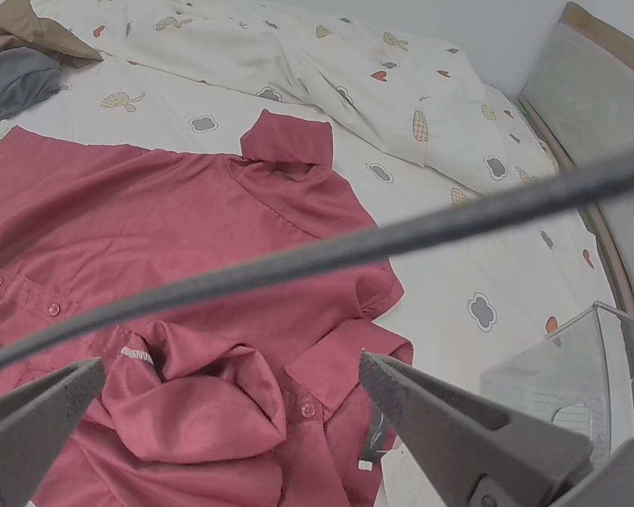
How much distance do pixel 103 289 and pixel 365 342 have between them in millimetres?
242

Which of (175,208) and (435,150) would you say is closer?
(175,208)

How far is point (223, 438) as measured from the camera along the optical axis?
0.163 metres

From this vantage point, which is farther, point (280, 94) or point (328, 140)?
point (280, 94)

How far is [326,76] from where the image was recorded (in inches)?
17.98

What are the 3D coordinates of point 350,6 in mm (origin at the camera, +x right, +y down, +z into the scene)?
(155, -759, 741)

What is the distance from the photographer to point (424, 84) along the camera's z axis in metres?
0.600

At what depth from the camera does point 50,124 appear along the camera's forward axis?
0.310 m

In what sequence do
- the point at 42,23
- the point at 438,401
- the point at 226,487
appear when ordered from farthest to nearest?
the point at 42,23 → the point at 226,487 → the point at 438,401

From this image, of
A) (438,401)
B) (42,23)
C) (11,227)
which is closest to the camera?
(438,401)

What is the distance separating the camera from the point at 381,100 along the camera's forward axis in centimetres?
45.4

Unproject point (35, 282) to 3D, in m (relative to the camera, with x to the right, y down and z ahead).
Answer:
(-0.265, 0.037, 0.194)

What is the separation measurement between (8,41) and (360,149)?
27.72 inches

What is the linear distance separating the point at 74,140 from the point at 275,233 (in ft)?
1.129

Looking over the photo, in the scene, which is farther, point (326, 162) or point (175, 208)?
point (326, 162)

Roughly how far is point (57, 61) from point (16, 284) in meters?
0.539

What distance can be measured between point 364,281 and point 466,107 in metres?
0.481

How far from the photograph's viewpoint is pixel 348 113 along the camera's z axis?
0.461 m

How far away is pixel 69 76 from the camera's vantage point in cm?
39.4

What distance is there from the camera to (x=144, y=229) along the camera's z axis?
0.870 ft

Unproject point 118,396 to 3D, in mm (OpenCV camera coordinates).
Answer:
(-130, 105, 160)

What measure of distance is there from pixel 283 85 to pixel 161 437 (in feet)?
1.752

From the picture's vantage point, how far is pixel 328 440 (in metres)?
0.212
